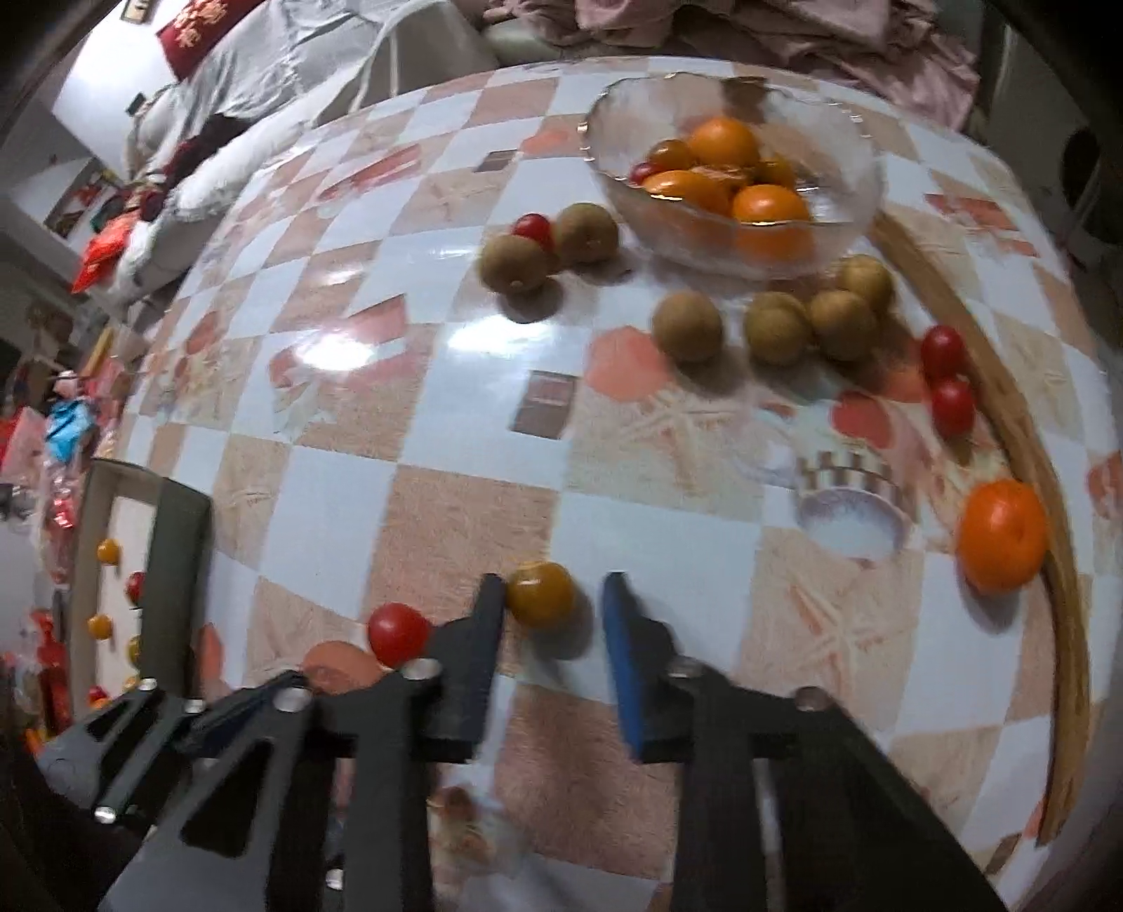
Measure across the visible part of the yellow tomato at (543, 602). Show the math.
Real size ≈ 2.0 cm
Edge pixels: (543, 560), (543, 629)
Apparent size = 629 - 560 = 69 px
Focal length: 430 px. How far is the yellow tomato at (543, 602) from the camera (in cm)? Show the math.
Depth = focal length * real size / apparent size = 430 * 2.0 / 69 = 12.5 cm
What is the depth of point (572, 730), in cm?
11.9
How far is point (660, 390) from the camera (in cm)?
14.3
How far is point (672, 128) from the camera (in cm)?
15.8
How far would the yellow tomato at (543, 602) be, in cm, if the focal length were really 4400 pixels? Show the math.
Depth = focal length * real size / apparent size = 4400 * 2.0 / 69 = 127.5 cm
